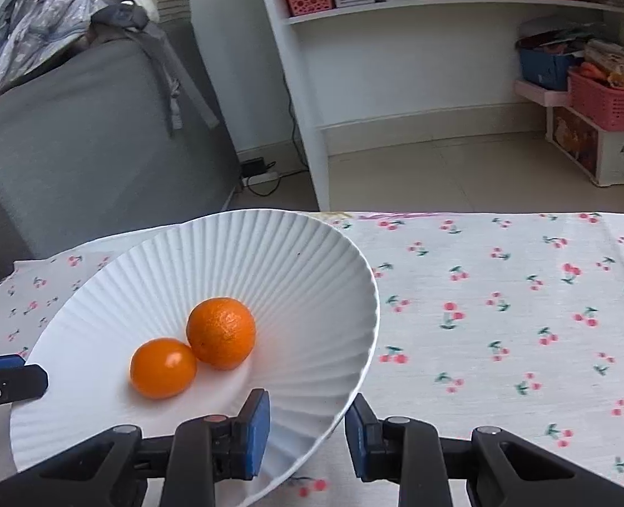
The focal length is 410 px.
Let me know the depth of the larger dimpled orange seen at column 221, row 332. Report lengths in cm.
19.6
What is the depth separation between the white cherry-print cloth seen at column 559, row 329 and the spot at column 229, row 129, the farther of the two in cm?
96.5
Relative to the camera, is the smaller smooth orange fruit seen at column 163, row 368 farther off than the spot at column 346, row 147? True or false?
False
